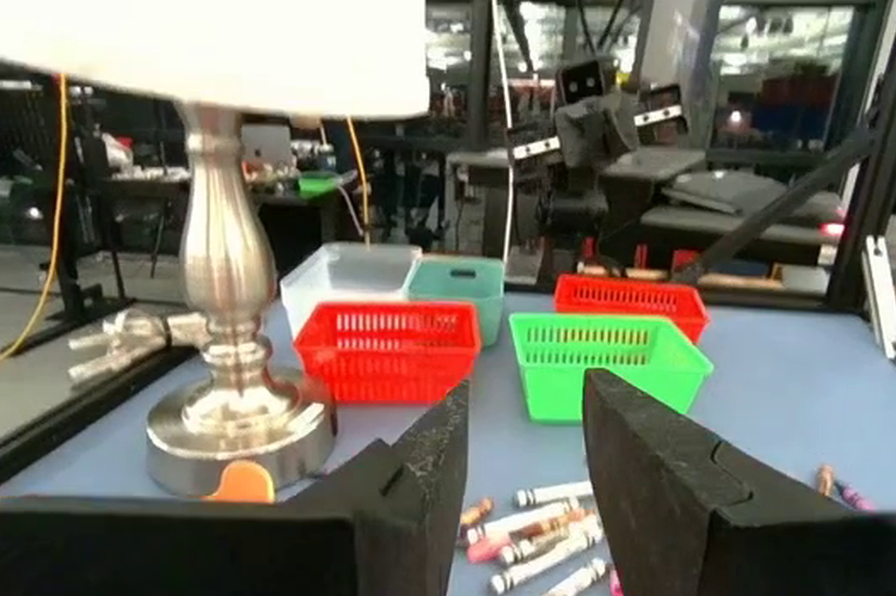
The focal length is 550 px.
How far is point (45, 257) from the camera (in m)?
3.471
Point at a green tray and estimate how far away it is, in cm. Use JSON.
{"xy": [636, 346], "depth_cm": 52.6}
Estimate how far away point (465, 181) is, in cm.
121.2
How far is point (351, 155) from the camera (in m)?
2.481
